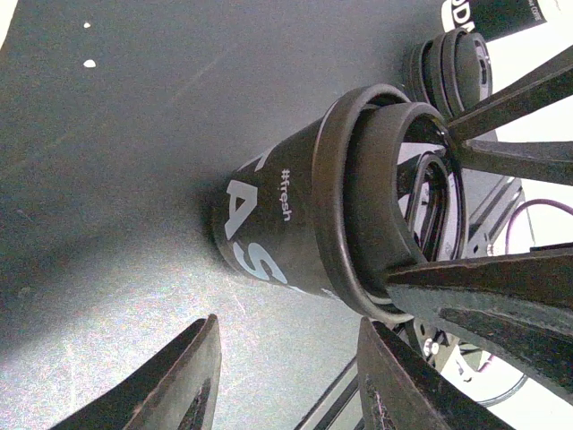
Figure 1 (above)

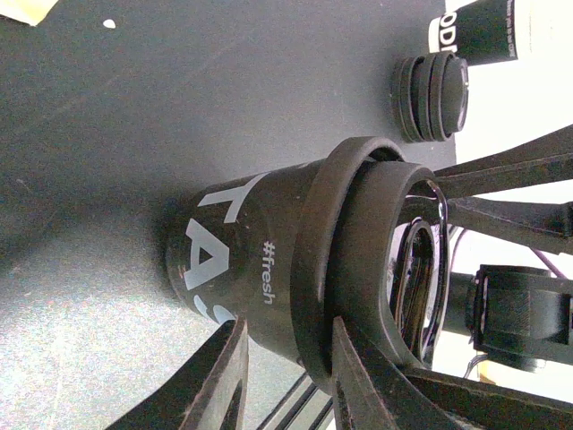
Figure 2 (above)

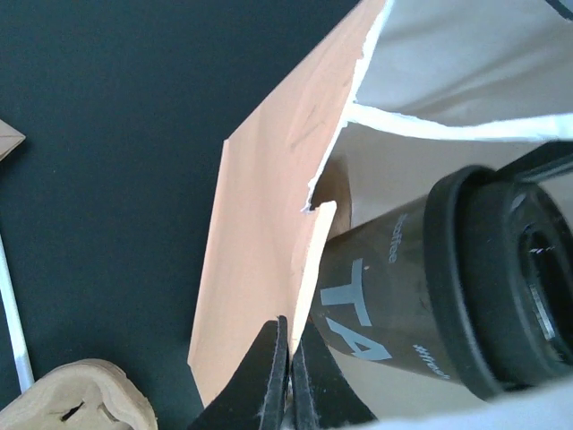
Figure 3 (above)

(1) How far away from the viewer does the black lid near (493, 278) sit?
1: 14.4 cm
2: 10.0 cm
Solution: 2
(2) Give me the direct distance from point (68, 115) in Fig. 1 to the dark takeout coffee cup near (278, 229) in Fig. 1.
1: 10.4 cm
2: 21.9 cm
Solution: 1
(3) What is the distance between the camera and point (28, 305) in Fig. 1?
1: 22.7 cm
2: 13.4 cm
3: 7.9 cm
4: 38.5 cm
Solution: 2
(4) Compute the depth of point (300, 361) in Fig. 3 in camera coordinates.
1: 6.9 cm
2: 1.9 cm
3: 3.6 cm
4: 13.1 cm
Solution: 1
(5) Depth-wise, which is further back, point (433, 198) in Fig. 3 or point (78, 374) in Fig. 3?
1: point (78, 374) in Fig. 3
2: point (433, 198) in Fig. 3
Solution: 1
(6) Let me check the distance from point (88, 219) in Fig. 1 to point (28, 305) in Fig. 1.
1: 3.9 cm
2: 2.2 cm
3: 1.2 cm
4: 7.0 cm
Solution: 1
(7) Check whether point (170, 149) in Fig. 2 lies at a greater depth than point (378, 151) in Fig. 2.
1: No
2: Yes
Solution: 2
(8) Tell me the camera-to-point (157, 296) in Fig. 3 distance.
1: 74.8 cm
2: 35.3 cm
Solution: 2
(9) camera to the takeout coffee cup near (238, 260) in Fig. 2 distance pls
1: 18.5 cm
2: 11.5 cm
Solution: 2
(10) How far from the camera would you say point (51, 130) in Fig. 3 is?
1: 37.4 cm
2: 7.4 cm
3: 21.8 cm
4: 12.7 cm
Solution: 1
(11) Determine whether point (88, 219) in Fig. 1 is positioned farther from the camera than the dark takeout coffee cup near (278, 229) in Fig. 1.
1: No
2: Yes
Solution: 2
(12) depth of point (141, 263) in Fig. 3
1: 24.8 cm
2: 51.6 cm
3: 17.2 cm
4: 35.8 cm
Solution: 4
